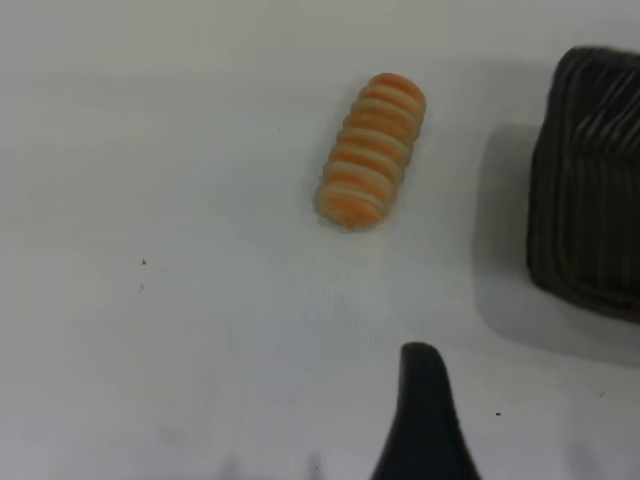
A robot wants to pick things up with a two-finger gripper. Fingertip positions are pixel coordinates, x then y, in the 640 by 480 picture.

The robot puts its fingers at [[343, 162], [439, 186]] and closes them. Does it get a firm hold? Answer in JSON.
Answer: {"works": false, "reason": "finger_hits_object"}

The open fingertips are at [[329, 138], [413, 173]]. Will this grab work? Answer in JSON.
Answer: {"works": true}

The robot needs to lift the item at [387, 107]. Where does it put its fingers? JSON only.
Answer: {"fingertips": [[324, 137], [417, 175]]}

